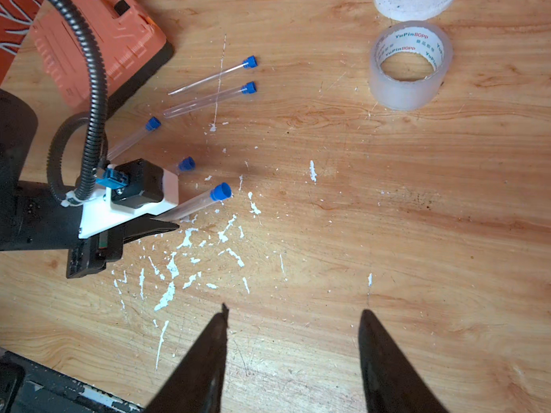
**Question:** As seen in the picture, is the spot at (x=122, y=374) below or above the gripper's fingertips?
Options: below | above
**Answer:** below

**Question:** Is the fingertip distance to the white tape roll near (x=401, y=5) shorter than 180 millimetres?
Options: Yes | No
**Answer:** No

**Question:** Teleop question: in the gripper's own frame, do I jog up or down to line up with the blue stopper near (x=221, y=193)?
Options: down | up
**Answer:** down

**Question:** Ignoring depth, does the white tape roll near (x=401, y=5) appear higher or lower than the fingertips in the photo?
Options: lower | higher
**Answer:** higher

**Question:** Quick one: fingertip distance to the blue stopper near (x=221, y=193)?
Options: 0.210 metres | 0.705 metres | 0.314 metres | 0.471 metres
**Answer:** 0.210 metres

